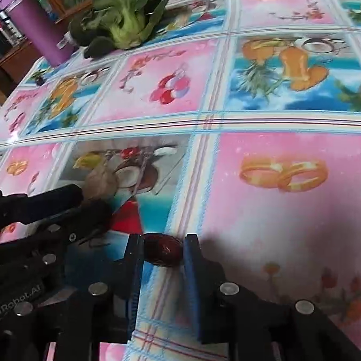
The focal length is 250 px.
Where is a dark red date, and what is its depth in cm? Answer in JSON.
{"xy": [163, 247], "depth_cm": 12.6}
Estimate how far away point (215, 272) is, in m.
0.091
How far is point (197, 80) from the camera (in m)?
0.215
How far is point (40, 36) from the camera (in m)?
0.384
